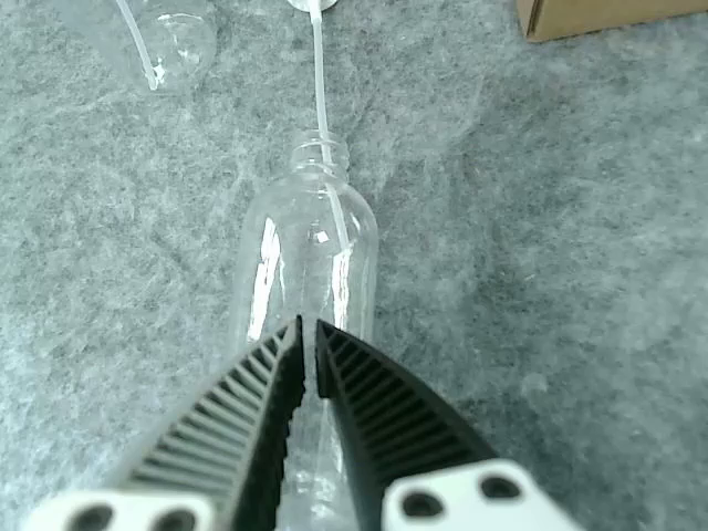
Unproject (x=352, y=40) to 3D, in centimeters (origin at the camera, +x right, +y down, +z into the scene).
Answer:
(0.0, -10.4, 22.8)

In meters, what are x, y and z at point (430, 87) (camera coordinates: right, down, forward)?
(0.034, -0.078, 0.215)

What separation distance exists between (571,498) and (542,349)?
0.162 ft

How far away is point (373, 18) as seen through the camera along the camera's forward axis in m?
0.229

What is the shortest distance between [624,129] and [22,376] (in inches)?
10.52

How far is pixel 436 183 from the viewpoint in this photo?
20.0cm

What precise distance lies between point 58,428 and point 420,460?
0.182m

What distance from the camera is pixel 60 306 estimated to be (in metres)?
0.219

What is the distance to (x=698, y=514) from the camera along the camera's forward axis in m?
0.157

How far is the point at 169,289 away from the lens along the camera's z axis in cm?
21.2

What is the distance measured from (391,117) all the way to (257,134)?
60 mm

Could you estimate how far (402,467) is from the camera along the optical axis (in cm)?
8.6

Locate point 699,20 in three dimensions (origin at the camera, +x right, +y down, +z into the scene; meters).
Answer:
(0.139, -0.100, 0.198)

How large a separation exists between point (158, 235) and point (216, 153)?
44 millimetres

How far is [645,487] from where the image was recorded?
0.538 feet

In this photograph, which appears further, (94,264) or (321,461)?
(94,264)

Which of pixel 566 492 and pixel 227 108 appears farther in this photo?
pixel 227 108

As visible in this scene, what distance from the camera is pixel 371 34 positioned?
0.227m

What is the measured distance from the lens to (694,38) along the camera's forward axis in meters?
0.197

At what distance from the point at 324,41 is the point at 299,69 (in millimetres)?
17
